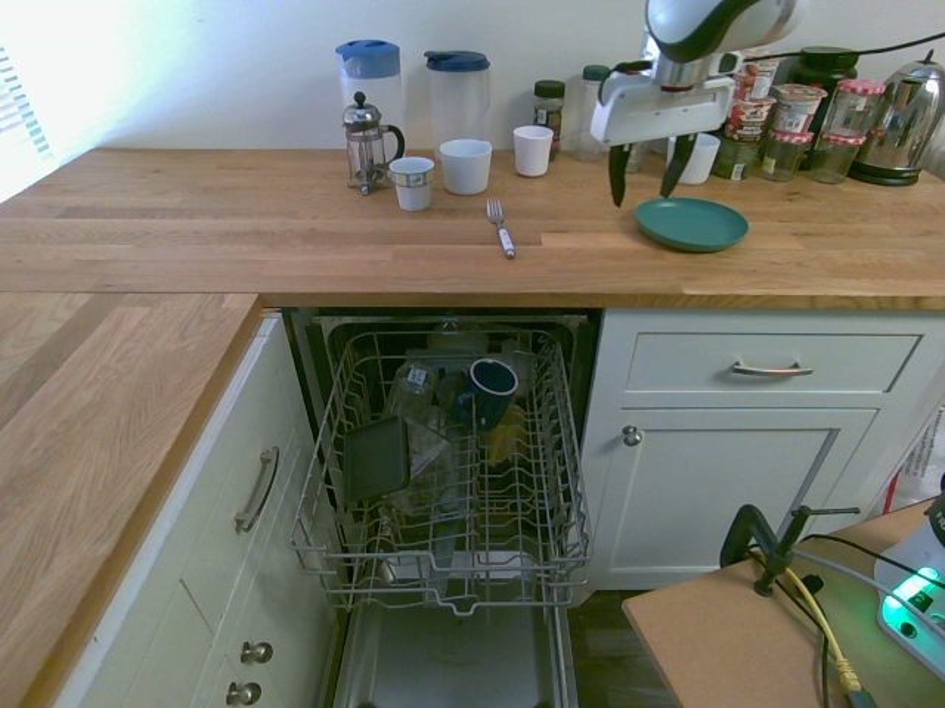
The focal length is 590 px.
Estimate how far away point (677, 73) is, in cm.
70.7
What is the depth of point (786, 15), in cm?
59.8
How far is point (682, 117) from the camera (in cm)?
77.5
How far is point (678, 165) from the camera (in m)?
0.83
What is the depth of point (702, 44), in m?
0.57
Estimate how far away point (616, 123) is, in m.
0.74
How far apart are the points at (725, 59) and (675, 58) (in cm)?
16.7
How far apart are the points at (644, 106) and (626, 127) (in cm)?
3.2
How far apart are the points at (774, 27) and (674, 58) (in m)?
0.10
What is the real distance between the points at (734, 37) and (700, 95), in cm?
18.5
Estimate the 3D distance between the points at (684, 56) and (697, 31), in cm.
3.3
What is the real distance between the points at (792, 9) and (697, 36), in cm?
11.8
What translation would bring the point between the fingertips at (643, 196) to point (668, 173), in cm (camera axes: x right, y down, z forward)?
3.5, -3.3, -0.4
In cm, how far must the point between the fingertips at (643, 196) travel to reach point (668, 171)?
5.0
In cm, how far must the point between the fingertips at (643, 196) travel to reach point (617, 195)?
5.2
